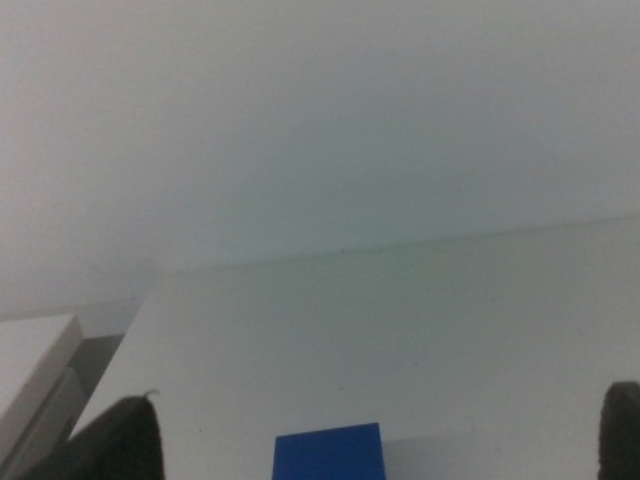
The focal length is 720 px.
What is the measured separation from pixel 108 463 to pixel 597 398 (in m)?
0.37

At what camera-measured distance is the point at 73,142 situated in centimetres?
61.9

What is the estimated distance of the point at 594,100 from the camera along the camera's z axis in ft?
1.90

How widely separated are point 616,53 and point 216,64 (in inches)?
12.50

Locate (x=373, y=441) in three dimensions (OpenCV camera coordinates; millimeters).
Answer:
(25, 93, 330)

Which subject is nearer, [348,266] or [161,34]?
[161,34]

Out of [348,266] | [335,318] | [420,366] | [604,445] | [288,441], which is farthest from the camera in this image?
[348,266]

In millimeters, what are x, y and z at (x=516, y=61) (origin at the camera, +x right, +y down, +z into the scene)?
(157, -142, 569)

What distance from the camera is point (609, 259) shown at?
22.06 inches

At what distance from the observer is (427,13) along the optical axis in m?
0.56

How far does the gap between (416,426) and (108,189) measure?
360 millimetres

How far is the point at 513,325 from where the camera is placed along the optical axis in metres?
0.50

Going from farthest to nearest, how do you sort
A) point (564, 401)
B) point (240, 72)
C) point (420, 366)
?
1. point (240, 72)
2. point (420, 366)
3. point (564, 401)

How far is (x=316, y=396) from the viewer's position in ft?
1.51

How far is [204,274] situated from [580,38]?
37.7 cm

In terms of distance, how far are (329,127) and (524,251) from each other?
0.20m

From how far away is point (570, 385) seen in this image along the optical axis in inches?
16.72

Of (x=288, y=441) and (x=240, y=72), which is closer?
(x=288, y=441)

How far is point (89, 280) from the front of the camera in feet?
2.22

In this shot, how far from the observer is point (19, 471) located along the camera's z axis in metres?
0.49

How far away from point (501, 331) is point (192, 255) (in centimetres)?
29.8

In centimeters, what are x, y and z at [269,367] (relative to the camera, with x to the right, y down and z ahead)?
(-3.5, 8.9, 50.0)

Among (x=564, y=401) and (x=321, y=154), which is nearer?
(x=564, y=401)
